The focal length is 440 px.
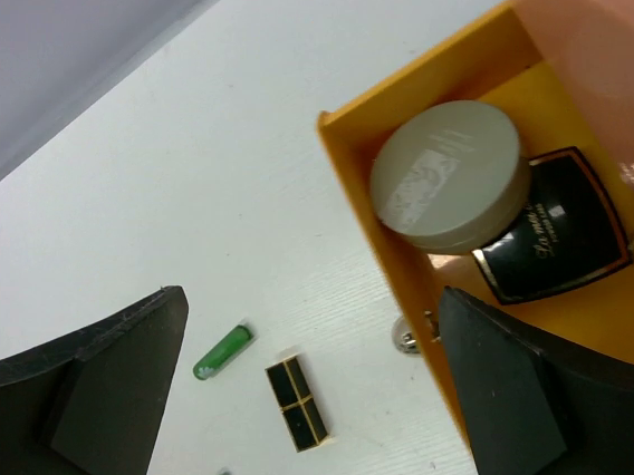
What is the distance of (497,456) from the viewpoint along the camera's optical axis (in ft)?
0.336

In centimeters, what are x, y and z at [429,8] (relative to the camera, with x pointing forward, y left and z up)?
(35.7, -9.2, 18.7)

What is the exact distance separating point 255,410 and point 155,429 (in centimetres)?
30.4

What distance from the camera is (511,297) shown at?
216 millimetres

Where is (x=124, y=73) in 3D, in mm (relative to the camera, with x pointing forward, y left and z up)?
(494, 220, 188)

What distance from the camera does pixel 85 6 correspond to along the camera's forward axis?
420 mm

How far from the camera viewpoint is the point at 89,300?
499 millimetres

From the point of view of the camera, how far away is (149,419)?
11.8 centimetres

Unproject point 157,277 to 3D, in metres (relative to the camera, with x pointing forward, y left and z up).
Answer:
(0.460, 0.168, -0.042)

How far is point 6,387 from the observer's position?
2.62 inches

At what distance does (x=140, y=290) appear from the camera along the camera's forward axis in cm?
47.0

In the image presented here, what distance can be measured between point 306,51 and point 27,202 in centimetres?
41.2

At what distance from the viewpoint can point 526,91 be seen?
0.772ft

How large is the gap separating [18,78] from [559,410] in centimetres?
57.6

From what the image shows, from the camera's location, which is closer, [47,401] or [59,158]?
[47,401]

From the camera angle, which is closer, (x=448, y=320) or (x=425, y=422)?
(x=448, y=320)

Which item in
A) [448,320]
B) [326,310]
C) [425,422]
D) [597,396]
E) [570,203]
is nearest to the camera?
[597,396]

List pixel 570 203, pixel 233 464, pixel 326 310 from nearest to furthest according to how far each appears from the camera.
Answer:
pixel 570 203, pixel 326 310, pixel 233 464

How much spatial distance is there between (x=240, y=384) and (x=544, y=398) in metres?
0.370

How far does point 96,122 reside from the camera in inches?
19.96

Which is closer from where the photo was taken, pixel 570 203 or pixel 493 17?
pixel 493 17

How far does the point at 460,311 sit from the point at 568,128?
0.152 m

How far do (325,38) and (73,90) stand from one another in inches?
12.83
